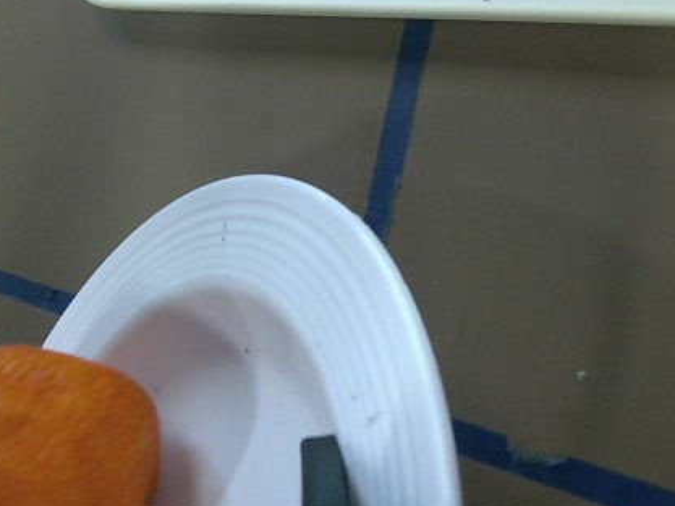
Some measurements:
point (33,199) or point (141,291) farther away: point (33,199)
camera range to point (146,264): 22.2 centimetres
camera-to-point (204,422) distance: 20.9 centimetres
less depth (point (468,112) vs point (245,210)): point (245,210)
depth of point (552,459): 21.6 centimetres
